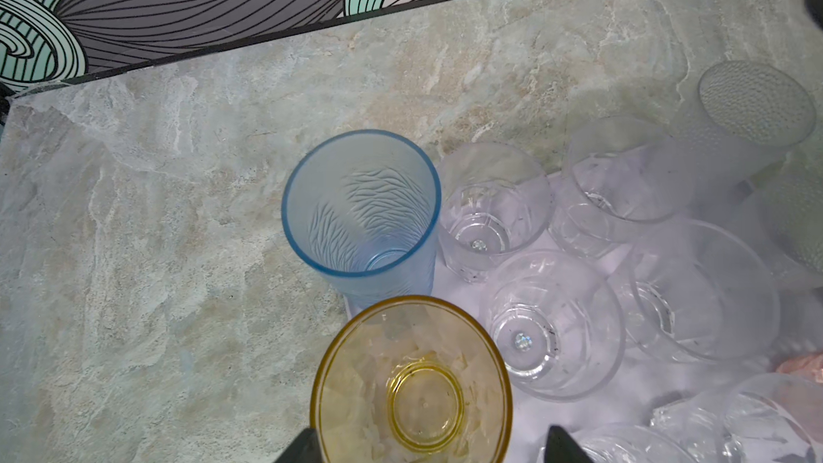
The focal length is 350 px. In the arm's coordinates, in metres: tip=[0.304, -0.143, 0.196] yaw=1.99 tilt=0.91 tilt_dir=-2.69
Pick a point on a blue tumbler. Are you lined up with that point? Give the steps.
Blue tumbler: at (361, 192)
Going straight down, the gripper lands at: (441, 428)
Error right in the image ≈ -0.049 m
Error up in the image ≈ 0.134 m
Image right, in the arm's axes = (cos(yaw), sin(yaw)) = (cos(1.99), sin(1.99)) = (-0.407, 0.913)
Image up, in the arm's axes = (-sin(yaw), cos(yaw)) = (-0.913, -0.407)
Move = error right × image right + error up × image up = -0.049 × (-0.407, 0.913) + 0.134 × (-0.913, -0.407) = (-0.102, -0.099) m
New position = tip + move = (0.304, -0.143) + (-0.102, -0.099) = (0.202, -0.242) m
Distance to move = √((-0.102)² + (-0.099)²) = 0.142 m
Lined up (within 0.02 m)? 0.142 ≥ 0.02, so no
